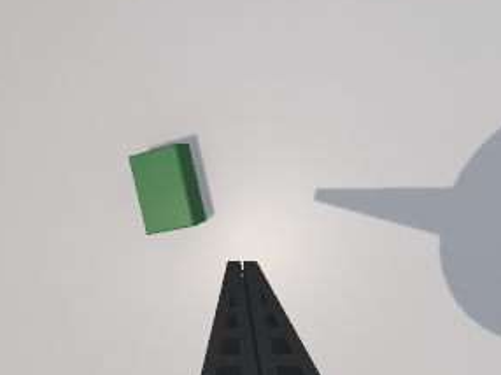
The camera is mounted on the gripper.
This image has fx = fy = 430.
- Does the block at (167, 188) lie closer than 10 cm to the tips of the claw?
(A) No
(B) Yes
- (B)
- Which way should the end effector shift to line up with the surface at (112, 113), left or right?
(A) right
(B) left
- (B)
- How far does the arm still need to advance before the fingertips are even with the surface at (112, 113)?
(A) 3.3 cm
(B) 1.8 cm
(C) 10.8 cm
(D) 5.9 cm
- (C)
